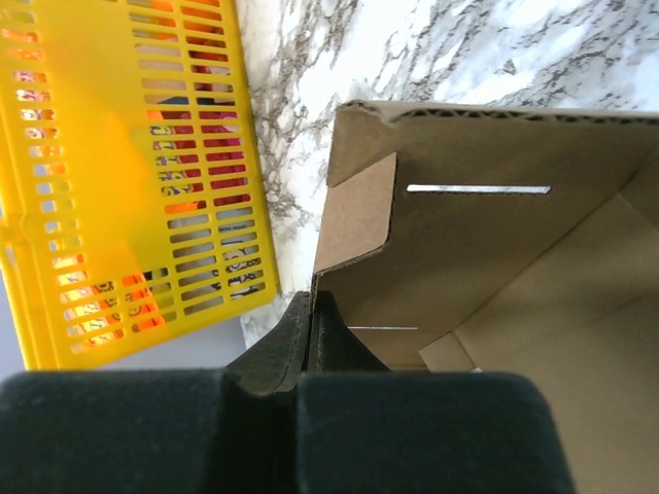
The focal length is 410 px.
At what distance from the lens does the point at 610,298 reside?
0.453ft

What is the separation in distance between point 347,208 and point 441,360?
144 millimetres

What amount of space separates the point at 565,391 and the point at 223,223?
1.155 feet

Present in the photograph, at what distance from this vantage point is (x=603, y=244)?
13.8 centimetres

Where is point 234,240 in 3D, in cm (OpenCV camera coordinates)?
(-10.6, -1.0, 43.7)

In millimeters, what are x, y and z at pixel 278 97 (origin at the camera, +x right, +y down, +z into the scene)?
(-51, -143, 380)

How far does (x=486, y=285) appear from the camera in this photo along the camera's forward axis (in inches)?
7.00

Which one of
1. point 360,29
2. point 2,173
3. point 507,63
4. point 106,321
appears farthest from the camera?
point 106,321

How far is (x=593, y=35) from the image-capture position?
13.6 centimetres

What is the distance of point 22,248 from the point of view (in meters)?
0.328

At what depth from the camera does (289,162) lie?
1.261 feet

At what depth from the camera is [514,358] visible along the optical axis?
0.179 meters

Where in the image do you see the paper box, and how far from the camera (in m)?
(474, 247), 0.152 m

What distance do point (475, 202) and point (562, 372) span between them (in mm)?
84

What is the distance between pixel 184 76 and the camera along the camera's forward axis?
0.408m

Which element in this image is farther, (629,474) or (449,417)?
(629,474)

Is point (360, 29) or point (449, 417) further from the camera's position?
point (360, 29)

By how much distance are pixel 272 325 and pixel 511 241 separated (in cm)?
42.0
